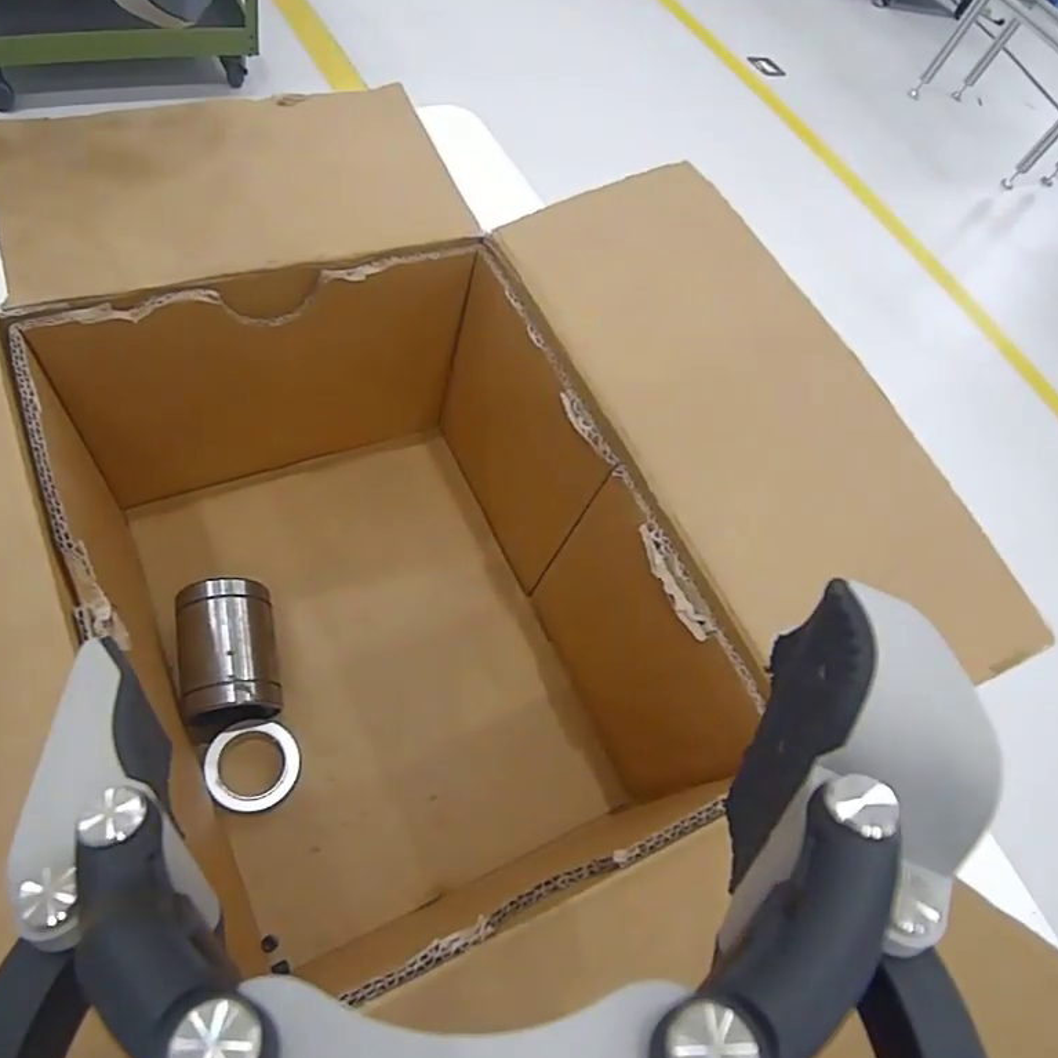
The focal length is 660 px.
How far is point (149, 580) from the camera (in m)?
0.397
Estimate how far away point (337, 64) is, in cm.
165.2
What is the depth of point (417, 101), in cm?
166.2
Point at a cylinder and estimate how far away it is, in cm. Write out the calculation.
Position in the image: (229, 668)
Edges: (222, 578), (232, 726)
Apparent span = √((232 - 222)² + (726 - 578)²) = 148 px
Physical span ≈ 8.1 cm
Distance from the camera = focal length · physical span / apparent span = 660 · 8.1 / 148 = 36.1 cm
